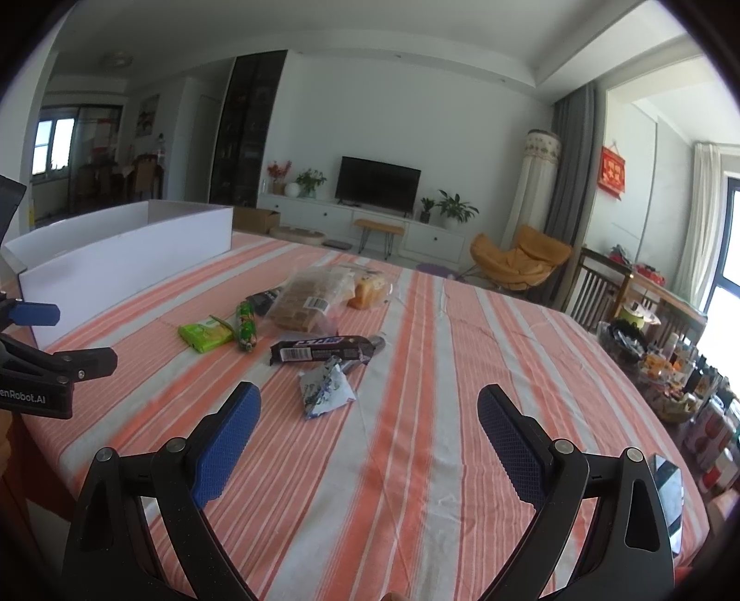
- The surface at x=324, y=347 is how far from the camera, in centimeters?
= 25.0
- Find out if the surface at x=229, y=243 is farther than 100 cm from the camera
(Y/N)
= N.
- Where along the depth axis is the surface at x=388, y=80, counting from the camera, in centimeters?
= 240.8
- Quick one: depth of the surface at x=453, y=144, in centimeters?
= 254.9
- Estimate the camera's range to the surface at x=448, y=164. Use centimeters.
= 264.1
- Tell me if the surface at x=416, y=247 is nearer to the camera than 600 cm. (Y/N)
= Y.
